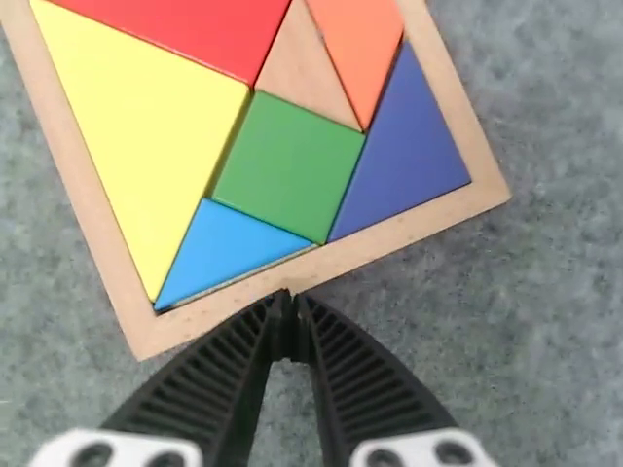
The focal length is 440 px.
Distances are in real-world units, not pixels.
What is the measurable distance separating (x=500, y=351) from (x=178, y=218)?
10.7cm

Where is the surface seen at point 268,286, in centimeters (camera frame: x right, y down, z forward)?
(-1.6, 1.6, 13.1)

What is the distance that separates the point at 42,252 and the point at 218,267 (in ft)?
0.163

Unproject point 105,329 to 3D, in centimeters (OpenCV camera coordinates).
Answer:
(-6.1, 2.7, 12.6)

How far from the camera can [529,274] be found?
14.0 cm

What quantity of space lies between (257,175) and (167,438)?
78 mm

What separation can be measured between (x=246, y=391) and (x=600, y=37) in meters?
0.159

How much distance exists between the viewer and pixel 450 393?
13.5 cm

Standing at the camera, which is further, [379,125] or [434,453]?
[379,125]

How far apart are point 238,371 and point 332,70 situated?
94 mm

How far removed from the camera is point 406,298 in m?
0.135

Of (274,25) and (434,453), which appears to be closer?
(434,453)

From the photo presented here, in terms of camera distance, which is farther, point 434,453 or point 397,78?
point 397,78

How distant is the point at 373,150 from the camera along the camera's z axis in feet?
0.449

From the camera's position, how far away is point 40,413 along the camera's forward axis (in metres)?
0.122

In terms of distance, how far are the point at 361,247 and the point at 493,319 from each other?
1.86 inches

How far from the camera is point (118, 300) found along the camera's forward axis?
0.126 m

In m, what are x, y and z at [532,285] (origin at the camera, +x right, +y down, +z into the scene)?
(0.067, 0.016, 0.140)

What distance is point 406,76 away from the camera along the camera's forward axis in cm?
13.9

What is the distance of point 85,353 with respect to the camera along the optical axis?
12.5 cm

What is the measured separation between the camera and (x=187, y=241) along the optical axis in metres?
0.129
